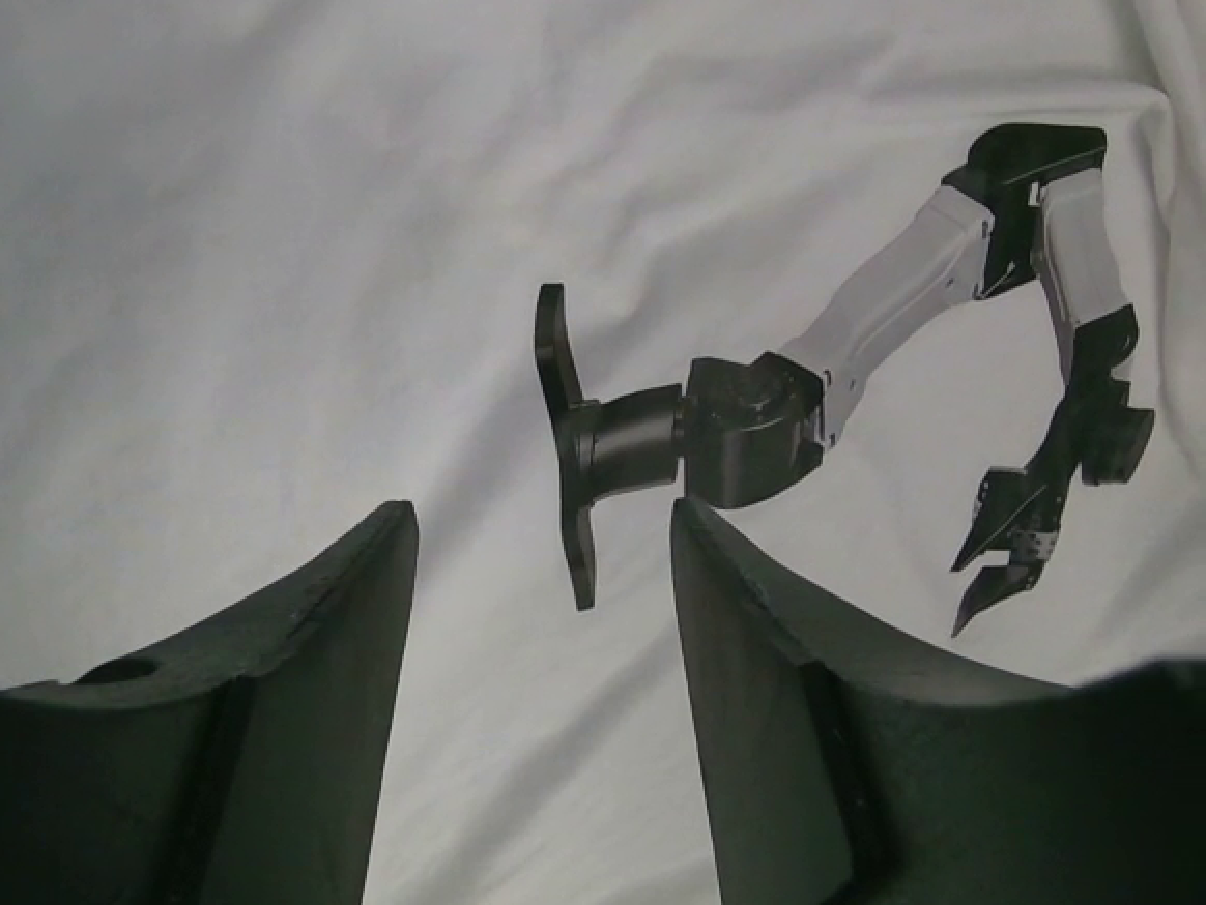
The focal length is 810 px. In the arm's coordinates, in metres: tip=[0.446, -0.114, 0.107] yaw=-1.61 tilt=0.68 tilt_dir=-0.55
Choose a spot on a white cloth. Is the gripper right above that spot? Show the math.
White cloth: pixel (191, 232)
Where the gripper would land: (423, 398)
Error right in the image ~ -0.056 m
Error up in the image ~ 0.049 m
Image right, in the arm's axes = (cos(yaw), sin(yaw)) = (cos(-1.61), sin(-1.61)) = (-0.039, -0.999)
Image up, in the arm's axes = (-sin(yaw), cos(yaw)) = (0.999, -0.039)
Move = error right * image right + error up * image up = -0.056 * (-0.039, -0.999) + 0.049 * (0.999, -0.039) = (0.051, 0.054) m
Goal = tip + move = (0.446, -0.114) + (0.051, 0.054) = (0.497, -0.060) m
Distance to move = sqrt(0.051**2 + 0.054**2) = 0.074 m
Lined up (within 0.02 m)? 0.074 >= 0.02, so no
